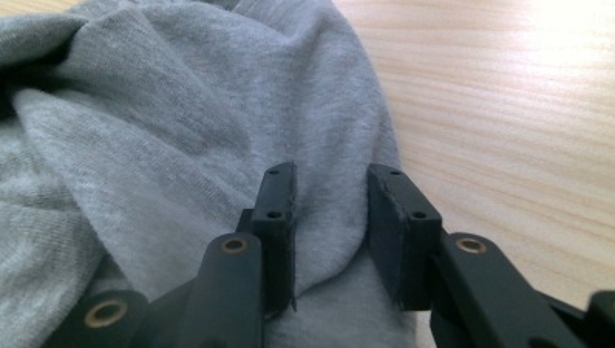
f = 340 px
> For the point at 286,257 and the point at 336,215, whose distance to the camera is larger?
point at 336,215
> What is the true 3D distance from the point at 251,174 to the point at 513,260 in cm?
9.4
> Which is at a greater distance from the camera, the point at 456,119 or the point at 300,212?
point at 456,119
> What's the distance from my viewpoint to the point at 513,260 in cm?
11.1
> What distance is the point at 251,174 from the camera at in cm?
12.3
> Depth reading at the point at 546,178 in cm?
12.4
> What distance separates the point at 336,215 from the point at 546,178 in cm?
8.3
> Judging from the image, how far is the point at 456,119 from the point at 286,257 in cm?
10.5
